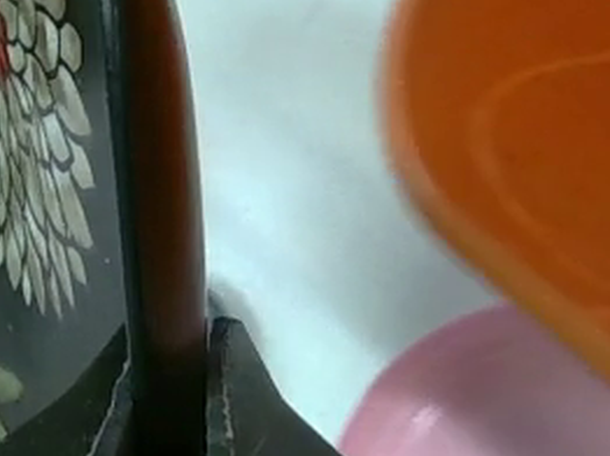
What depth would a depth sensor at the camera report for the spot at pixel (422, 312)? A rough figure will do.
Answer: 44 centimeters
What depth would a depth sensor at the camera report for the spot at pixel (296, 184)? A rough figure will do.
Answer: 52 centimeters
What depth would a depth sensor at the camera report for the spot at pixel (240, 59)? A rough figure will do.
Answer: 59 centimeters
